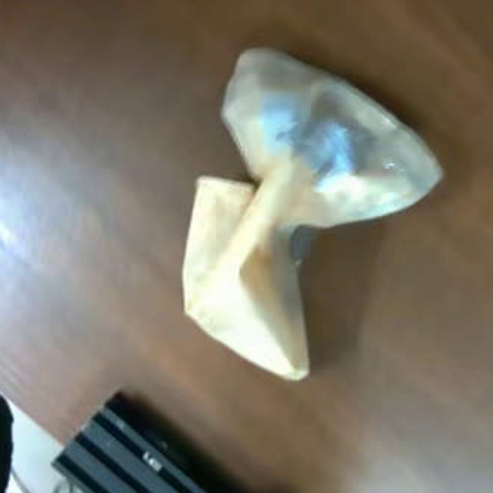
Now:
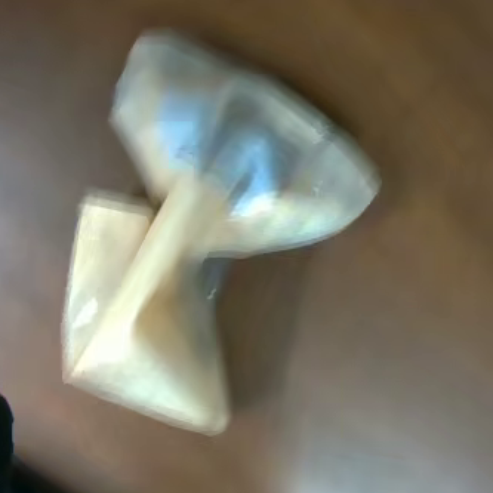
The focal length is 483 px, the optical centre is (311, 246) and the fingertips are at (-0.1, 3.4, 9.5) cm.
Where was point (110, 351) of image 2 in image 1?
[219, 296]
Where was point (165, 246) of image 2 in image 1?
[263, 214]
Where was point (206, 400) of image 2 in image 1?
[291, 347]
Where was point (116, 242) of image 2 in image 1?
[225, 210]
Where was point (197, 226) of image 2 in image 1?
[289, 200]
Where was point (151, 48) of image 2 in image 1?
[253, 58]
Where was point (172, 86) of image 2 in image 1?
[270, 88]
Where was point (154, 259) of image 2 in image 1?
[255, 224]
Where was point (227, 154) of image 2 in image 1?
[314, 142]
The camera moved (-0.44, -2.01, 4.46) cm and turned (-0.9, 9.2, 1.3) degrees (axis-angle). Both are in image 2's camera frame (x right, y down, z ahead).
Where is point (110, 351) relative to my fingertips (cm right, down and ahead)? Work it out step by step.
In image 1: (219, 296)
Lens distortion: small
Without the rotation = (219, 296) rotated by (0.9, -9.2, -1.3) degrees = (137, 293)
Shift in y = 293 - 351 = -58 px
Pixels from centre = 293 - 246 = 47 px
Depth = (focal length × move down - pixels from centre × move ahead) / shift = (483 × (-2.01) - 47 × 4.46) / (-58) = (-970.83 - 209.62) / (-58) = -1180.45 / (-58) = 20.4 cm
Right of the camera = (x - centre x) × depth / focal length = (110 - 311) × 20.4 / 483 = -8.5 cm
Down from the camera = (y - centre y) × depth / focal length = (351 - 246) × 20.4 / 483 = 4.4 cm
From the fingertips = (right, down, depth) - fingertips = (-8.5, 4.4, 20.4) - (-0.1, 3.4, 9.5) = (-8.4, 1.0, 10.9) cm
Would the fingertips close on that exact spot? no
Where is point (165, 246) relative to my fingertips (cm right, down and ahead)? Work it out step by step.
In image 1: (263, 214)
Lens distortion: small
Without the rotation = (263, 214) rotated by (0.9, -9.2, -1.3) degrees = (182, 207)
Shift in y = 207 - 246 = -39 px
Pixels from centre = 207 - 246 = -39 px
Depth = (focal length × move down - pixels from centre × move ahead) / shift = (483 × (-2.01) - (-39) × 4.46) / (-39) = (-970.83 - (-173.94)) / (-39) = -796.89 / (-39) = 20.4 cm
Right of the camera = (x - centre x) × depth / focal length = (165 - 311) × 20.4 / 483 = -6.2 cm
Down from the camera = (y - centre y) × depth / focal length = (246 - 246) × 20.4 / 483 = 0.0 cm
From the fingertips = (right, down, depth) - fingertips = (-6.2, 0.0, 20.4) - (-0.1, 3.4, 9.5) = (-6.1, -3.4, 10.9) cm
Would the fingertips close on that exact spot? no
